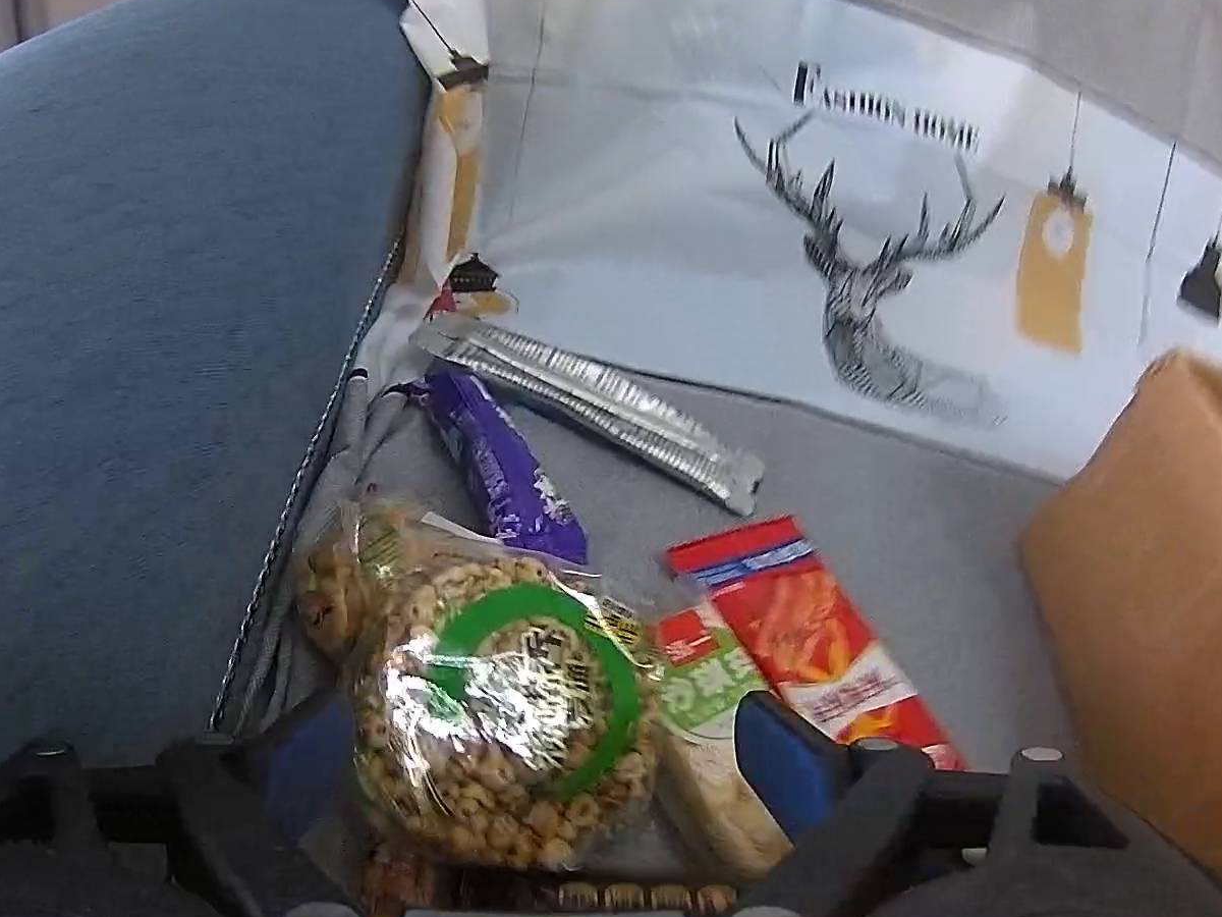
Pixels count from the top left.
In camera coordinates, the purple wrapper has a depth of 10.3 inches.
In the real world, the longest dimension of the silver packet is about 6.5 inches.
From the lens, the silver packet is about 12.8 inches away.
